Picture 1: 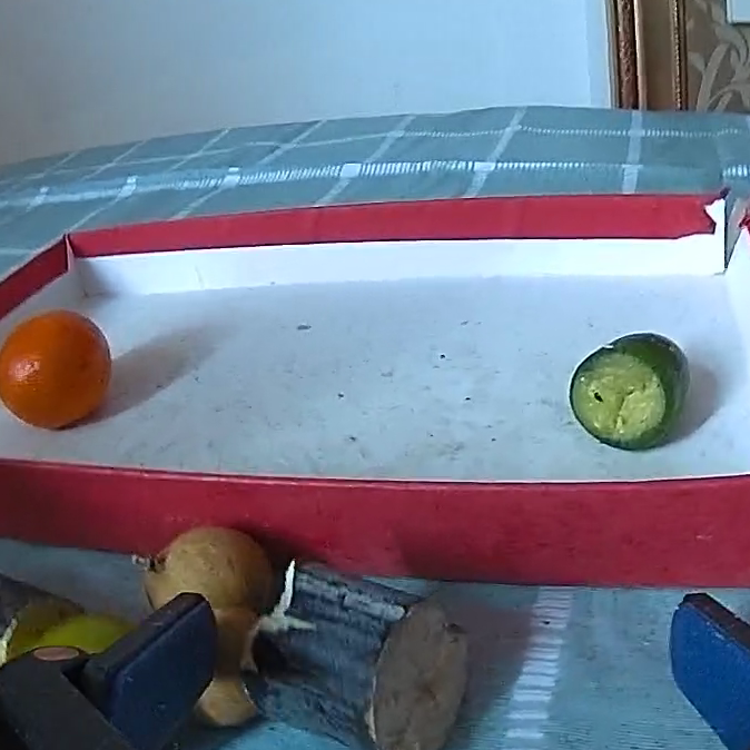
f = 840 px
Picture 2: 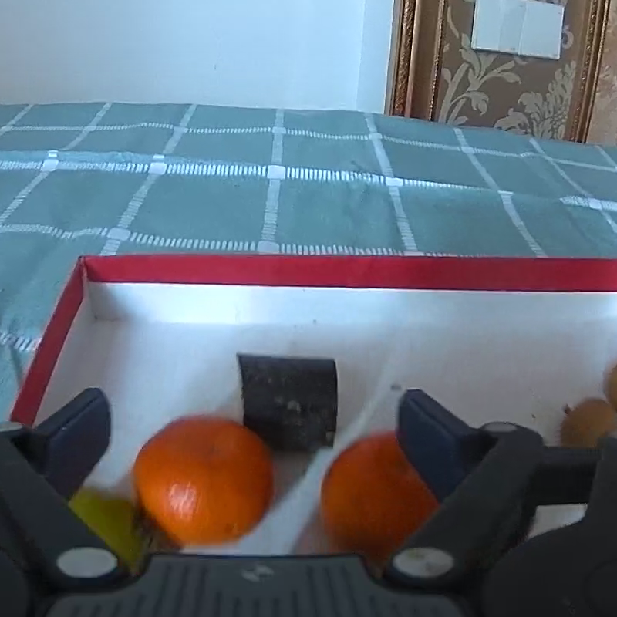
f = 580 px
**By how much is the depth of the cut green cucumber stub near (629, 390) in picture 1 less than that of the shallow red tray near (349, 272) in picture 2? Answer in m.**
0.036 m

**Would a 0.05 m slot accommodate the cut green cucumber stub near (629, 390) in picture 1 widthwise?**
yep

